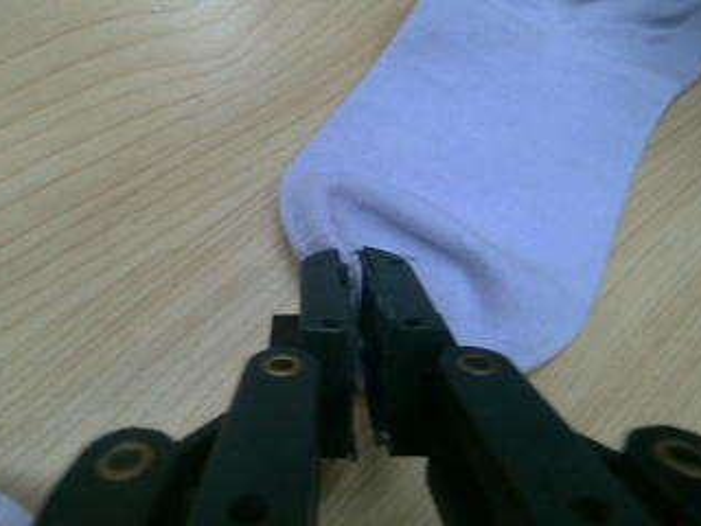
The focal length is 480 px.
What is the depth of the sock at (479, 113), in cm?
13.1
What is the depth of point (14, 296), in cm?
11.1
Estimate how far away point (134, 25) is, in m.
0.15
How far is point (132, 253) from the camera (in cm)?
11.8
